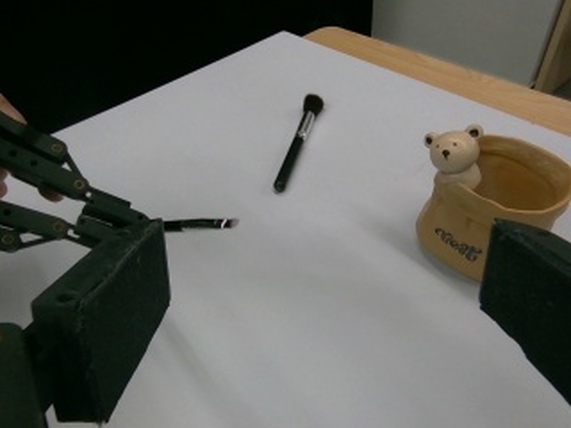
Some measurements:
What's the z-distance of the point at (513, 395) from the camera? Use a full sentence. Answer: The camera sees the point at (513, 395) at a depth of 22.0 centimetres.
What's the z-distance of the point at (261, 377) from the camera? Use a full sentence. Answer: The camera sees the point at (261, 377) at a depth of 24.5 centimetres.
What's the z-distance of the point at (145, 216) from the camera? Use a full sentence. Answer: The camera sees the point at (145, 216) at a depth of 22.9 centimetres.
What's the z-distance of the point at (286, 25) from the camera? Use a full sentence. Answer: The camera sees the point at (286, 25) at a depth of 150.2 centimetres.
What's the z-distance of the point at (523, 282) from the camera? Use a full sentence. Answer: The camera sees the point at (523, 282) at a depth of 8.3 centimetres.
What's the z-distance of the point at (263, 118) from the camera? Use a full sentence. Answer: The camera sees the point at (263, 118) at a depth of 45.5 centimetres.
